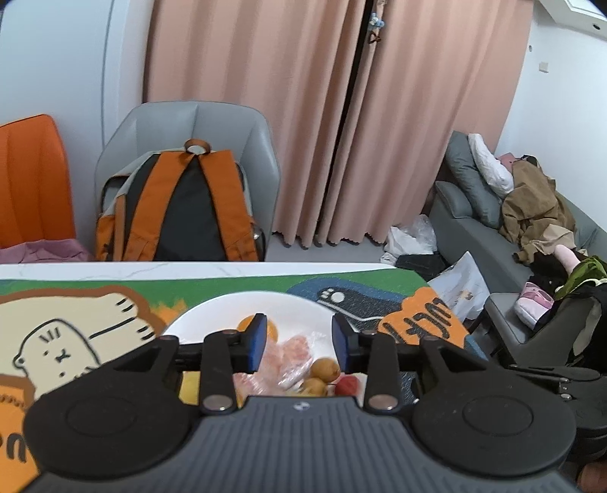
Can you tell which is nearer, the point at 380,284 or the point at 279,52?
the point at 380,284

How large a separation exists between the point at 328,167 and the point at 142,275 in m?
1.27

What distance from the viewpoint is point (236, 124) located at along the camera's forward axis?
0.62 metres

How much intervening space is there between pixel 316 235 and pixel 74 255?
1379 millimetres

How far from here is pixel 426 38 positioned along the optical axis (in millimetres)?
1100

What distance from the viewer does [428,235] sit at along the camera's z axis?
1.78 metres

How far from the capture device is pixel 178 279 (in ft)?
1.09

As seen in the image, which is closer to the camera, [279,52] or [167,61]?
[167,61]

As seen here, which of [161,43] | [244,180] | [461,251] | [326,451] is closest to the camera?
[326,451]

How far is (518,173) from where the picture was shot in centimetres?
149.0

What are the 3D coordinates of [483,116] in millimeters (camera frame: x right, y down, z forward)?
(1368, -1010, 1591)

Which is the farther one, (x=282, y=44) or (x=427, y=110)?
(x=427, y=110)

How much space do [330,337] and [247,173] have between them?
1.540ft

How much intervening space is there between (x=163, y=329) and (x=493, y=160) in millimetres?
2085

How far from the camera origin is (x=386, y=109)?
1.33m

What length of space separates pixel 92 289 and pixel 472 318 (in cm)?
147.0

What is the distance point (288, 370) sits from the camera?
0.23 metres

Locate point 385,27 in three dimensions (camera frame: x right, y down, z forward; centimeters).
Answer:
(42.8, -112.5, 103.0)

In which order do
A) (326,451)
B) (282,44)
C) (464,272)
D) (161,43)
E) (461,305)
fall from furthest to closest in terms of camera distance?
(464,272)
(461,305)
(282,44)
(161,43)
(326,451)

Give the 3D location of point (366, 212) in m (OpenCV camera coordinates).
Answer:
(0.422, -0.252, 1.746)

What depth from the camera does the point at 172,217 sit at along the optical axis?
51.8cm

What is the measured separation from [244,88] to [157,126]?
680 mm

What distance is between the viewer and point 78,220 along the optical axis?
73.7 centimetres
